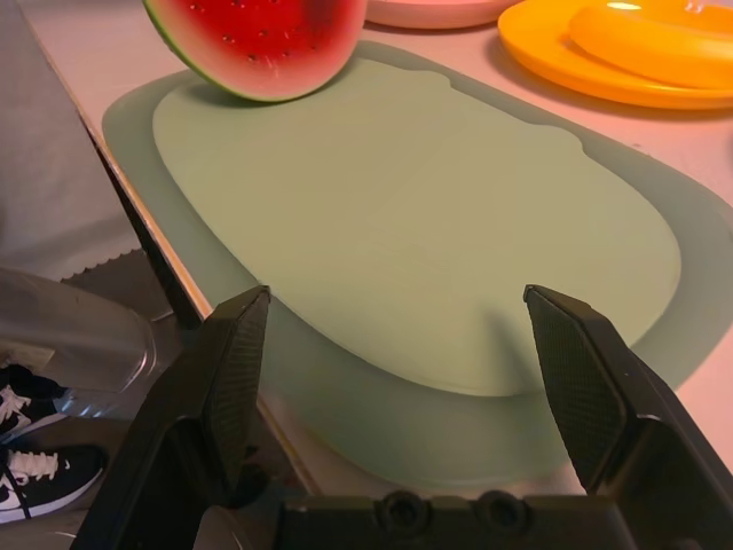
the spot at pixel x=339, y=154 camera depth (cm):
22.5
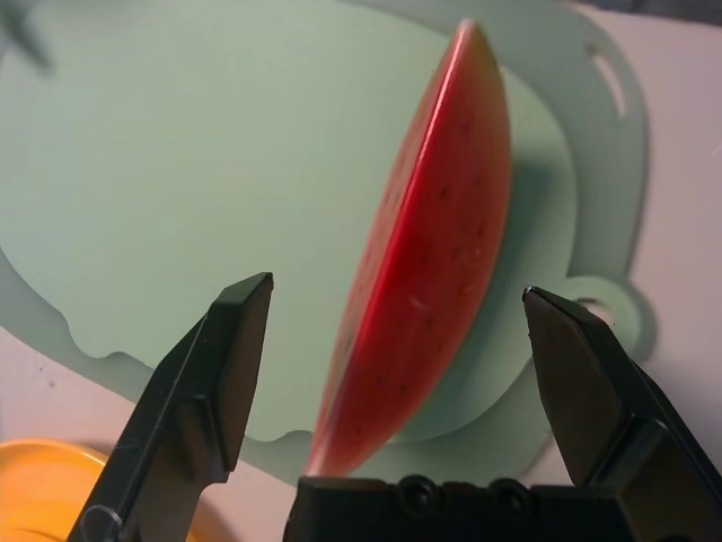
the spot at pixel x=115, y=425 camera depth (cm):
23.4
